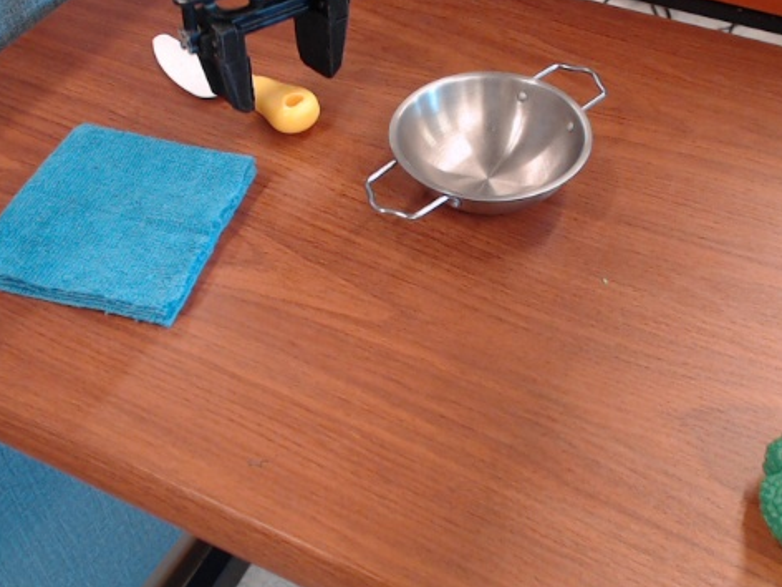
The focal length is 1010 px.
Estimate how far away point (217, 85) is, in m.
0.51
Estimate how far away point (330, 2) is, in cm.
50.7
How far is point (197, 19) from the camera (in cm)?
47.5
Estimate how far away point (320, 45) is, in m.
0.53
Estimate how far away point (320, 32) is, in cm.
52.4
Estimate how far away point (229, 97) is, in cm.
49.5
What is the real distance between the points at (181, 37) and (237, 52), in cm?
2.7
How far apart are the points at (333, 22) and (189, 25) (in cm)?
7.8
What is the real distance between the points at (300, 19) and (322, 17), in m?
0.02
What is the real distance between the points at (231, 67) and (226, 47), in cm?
1.1
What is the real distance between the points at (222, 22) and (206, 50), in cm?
1.8
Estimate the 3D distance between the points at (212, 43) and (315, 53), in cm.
7.5
